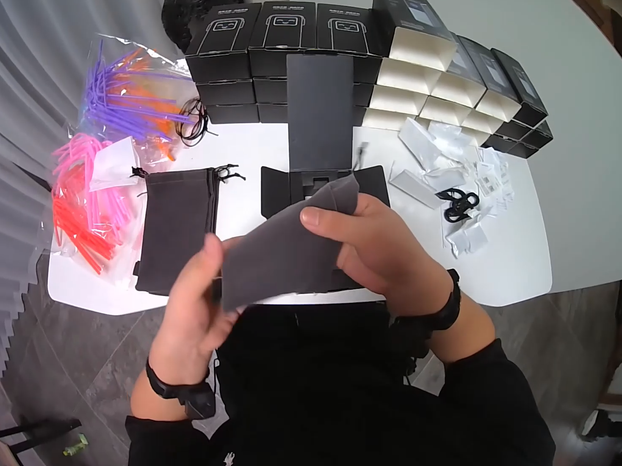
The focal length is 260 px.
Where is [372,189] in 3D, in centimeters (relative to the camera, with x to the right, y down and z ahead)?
(8.9, -6.3, 36.7)

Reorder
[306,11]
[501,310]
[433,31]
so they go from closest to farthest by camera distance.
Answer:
[433,31] → [306,11] → [501,310]

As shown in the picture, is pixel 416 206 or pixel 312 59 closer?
pixel 312 59

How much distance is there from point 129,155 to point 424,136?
21.09 inches

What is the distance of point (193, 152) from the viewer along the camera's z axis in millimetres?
445

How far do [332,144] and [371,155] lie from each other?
0.123 metres

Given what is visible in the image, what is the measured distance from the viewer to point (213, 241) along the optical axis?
187 millimetres

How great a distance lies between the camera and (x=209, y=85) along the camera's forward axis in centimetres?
35.8

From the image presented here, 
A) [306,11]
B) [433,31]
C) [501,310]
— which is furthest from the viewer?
[501,310]

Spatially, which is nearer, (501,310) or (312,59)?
(312,59)

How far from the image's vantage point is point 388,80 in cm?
37.3

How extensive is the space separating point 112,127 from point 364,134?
1.676 ft

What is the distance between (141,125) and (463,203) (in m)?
0.631

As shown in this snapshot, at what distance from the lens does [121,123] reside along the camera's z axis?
1.220ft

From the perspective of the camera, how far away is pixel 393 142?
476mm

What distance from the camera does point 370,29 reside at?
0.326m

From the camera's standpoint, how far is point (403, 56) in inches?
12.26

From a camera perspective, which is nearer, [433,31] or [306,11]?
[433,31]

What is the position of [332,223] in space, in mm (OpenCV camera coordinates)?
(17, -8, 202)

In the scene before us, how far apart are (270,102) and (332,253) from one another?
309mm

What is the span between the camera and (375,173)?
1.218ft

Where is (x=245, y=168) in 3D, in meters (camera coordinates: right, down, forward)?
(-0.117, -0.115, 0.446)

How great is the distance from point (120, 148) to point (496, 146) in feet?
2.670
